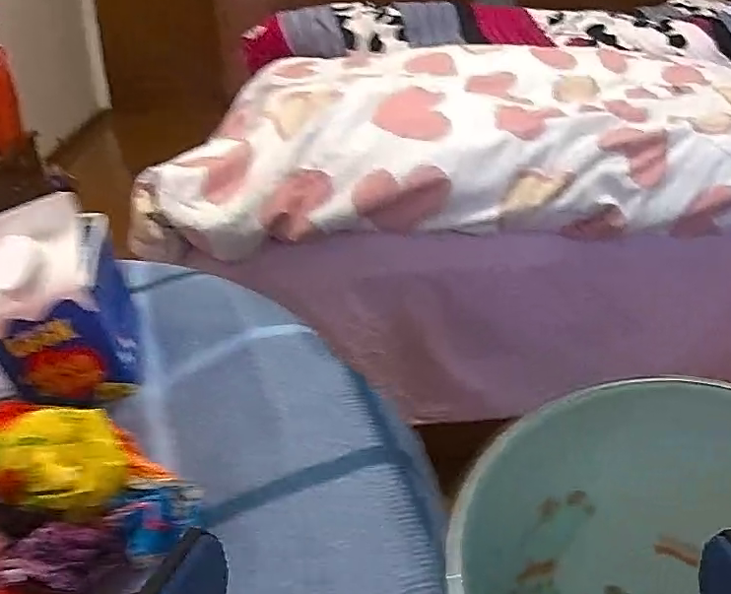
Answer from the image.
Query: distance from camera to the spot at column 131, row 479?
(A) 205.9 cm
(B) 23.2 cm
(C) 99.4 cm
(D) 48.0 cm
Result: (B) 23.2 cm
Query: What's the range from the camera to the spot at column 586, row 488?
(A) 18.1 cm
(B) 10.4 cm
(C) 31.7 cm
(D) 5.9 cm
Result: (C) 31.7 cm
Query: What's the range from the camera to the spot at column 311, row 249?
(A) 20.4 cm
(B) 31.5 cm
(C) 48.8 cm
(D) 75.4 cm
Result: (D) 75.4 cm
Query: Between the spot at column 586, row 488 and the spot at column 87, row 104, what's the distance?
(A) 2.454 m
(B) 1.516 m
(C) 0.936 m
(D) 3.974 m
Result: (D) 3.974 m
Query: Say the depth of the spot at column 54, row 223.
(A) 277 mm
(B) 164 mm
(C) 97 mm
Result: (A) 277 mm
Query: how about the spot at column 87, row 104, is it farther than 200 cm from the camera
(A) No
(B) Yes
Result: (B) Yes
